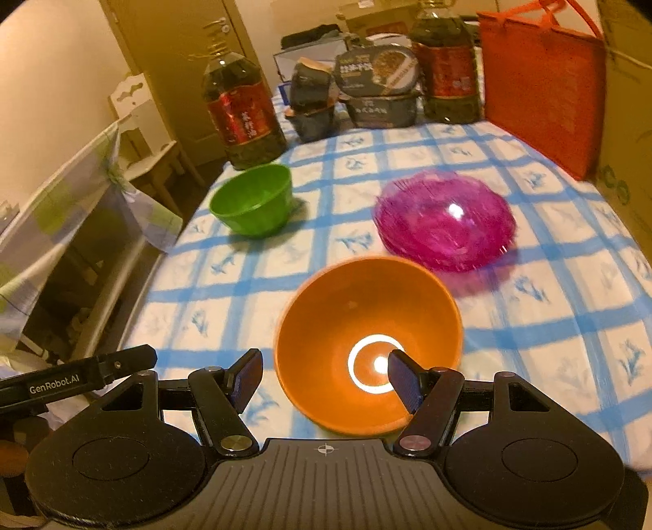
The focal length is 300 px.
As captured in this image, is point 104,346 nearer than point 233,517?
No

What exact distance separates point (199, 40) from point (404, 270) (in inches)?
83.60

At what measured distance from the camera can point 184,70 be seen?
5.125ft

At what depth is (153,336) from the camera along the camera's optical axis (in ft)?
1.402

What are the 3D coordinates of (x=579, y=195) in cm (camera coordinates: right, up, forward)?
(43.9, 15.0, 37.2)

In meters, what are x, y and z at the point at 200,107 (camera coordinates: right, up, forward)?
(-0.899, 1.264, 1.817)

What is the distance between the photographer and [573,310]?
0.272 meters

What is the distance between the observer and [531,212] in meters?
0.384

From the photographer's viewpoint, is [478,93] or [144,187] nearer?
[478,93]

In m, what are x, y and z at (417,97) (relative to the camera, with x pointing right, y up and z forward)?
(0.221, 0.440, 0.607)

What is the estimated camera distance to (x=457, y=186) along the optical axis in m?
0.406

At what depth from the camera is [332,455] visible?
0.054 meters

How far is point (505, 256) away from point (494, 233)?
1.46 inches

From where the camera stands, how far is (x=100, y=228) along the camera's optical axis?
3.348ft

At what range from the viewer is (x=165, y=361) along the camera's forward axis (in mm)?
391

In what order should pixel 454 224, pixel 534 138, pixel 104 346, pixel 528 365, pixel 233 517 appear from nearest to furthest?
pixel 233 517 → pixel 528 365 → pixel 454 224 → pixel 534 138 → pixel 104 346

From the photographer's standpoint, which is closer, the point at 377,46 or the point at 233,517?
the point at 233,517

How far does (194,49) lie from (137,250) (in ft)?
5.031

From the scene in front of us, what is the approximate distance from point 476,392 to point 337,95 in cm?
77.2

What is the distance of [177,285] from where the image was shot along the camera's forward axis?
0.492m

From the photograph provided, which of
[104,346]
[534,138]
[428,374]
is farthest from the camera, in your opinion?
[104,346]

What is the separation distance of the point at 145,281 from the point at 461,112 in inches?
42.82

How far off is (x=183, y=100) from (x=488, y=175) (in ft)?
7.051
